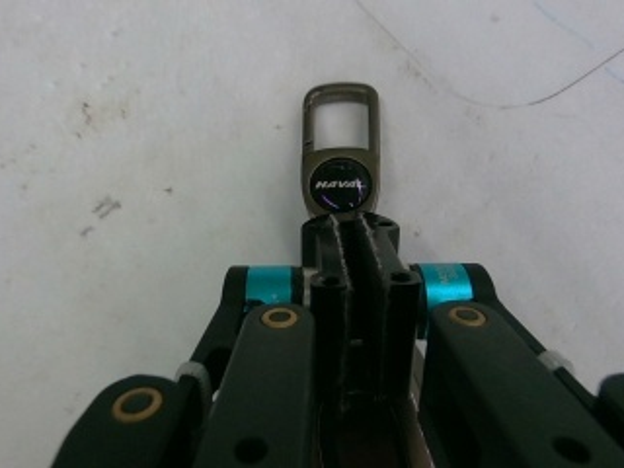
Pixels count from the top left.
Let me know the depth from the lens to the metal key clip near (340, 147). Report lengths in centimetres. About 12.0 centimetres.
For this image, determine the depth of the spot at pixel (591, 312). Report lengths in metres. The spot at pixel (591, 312) sits about 0.110 metres away.
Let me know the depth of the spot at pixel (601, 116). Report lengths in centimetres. Maybe 11.6 centimetres.
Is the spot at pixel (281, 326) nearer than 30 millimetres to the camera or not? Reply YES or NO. NO
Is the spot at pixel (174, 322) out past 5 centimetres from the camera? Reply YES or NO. YES
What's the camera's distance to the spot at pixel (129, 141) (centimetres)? The camera is 13.0 centimetres from the spot at pixel (129, 141).
